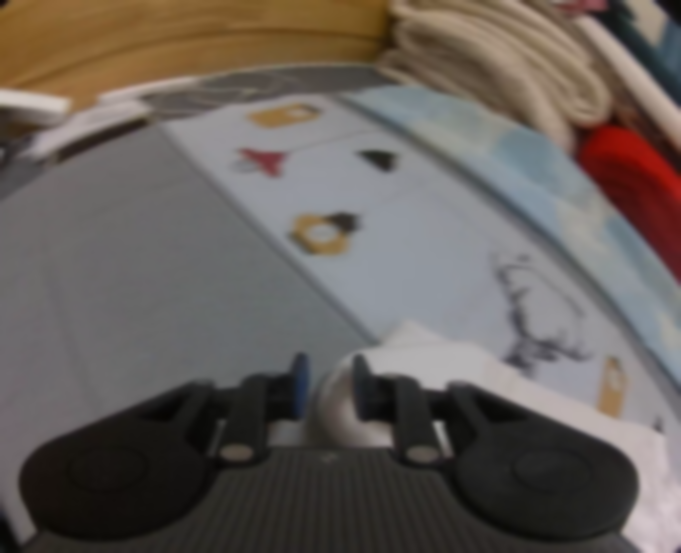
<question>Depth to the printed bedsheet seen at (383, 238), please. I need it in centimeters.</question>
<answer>33 centimeters</answer>
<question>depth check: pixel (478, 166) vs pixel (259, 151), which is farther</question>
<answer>pixel (478, 166)</answer>
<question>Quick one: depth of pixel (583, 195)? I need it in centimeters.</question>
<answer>46 centimeters</answer>
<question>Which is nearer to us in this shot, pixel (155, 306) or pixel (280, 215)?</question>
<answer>pixel (155, 306)</answer>
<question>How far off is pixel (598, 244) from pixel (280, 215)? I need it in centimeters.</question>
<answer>55 centimeters</answer>
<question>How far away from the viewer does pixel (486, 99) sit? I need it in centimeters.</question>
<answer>55 centimeters</answer>
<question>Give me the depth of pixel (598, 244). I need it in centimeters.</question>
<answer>42 centimeters</answer>
